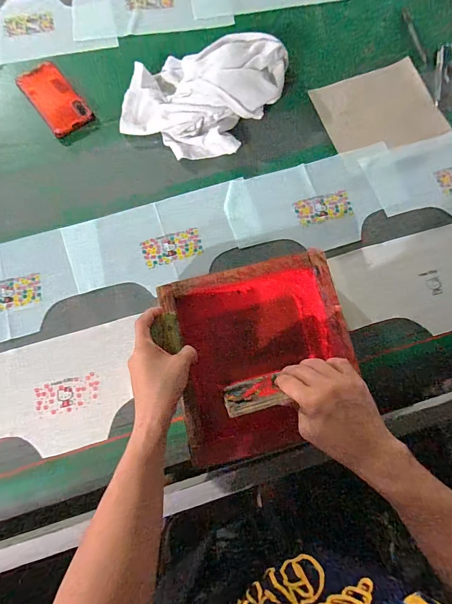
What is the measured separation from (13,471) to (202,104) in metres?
0.656

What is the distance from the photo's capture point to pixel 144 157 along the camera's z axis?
2.251 ft

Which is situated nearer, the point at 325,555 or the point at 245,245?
the point at 325,555

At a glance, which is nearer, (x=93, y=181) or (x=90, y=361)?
(x=90, y=361)

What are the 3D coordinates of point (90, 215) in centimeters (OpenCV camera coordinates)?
(-26.6, -17.0, 68.1)

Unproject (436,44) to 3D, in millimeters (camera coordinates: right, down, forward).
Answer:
(407, -498, 684)

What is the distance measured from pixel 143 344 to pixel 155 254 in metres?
0.202

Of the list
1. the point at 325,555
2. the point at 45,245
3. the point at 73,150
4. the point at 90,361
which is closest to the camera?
the point at 325,555

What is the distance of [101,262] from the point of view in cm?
57.3

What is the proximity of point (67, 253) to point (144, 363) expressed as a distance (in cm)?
28.1

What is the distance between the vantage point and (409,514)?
349mm

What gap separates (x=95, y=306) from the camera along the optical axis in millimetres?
562

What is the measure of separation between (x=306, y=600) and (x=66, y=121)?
0.791 metres

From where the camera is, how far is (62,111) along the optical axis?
0.639 m

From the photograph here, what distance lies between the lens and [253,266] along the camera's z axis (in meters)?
0.511

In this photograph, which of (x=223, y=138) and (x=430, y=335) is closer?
(x=430, y=335)

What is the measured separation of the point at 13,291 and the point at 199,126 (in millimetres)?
428

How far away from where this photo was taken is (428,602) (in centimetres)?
28.0

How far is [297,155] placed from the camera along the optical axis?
650 mm

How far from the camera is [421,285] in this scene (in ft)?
1.885

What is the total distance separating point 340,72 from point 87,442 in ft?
2.698

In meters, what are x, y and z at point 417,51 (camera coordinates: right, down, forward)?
(0.372, -0.486, 0.684)

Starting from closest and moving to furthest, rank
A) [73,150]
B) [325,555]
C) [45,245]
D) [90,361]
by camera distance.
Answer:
[325,555] → [90,361] → [45,245] → [73,150]
